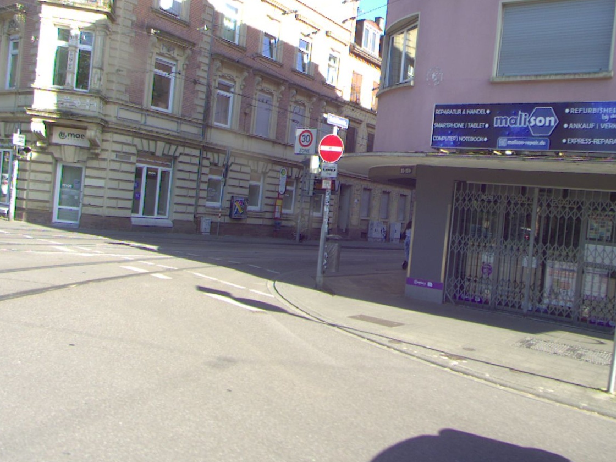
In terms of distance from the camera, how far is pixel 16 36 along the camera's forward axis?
74.5 ft

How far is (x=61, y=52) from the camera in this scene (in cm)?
2145

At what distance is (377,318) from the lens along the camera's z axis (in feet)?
30.2

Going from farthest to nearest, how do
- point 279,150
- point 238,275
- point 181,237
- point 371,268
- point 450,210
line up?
1. point 279,150
2. point 181,237
3. point 371,268
4. point 238,275
5. point 450,210

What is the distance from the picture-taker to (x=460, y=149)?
975cm

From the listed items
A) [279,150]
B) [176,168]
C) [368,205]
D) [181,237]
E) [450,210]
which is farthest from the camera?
[368,205]

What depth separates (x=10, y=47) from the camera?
2303 cm

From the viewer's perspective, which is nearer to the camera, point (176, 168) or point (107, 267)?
point (107, 267)

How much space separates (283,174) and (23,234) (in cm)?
1405

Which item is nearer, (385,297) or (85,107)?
(385,297)

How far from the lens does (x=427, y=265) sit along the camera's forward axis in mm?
11511

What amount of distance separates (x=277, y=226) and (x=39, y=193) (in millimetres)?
11179

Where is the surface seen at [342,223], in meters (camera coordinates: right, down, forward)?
(2.26, -0.48, 34.72)

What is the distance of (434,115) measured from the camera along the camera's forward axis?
1152 centimetres

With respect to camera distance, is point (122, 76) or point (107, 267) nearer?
point (107, 267)

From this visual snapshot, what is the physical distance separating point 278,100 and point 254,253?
12150 millimetres

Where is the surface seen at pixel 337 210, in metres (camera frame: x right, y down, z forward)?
(1.87, -1.22, 33.28)

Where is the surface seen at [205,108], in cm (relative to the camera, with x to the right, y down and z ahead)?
(-452, -529, 2487)

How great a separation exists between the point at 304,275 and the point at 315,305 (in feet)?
14.1

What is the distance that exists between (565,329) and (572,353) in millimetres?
2103

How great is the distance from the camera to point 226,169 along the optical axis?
2386 centimetres

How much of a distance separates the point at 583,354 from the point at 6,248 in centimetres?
1187

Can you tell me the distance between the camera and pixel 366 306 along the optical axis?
10.4 meters
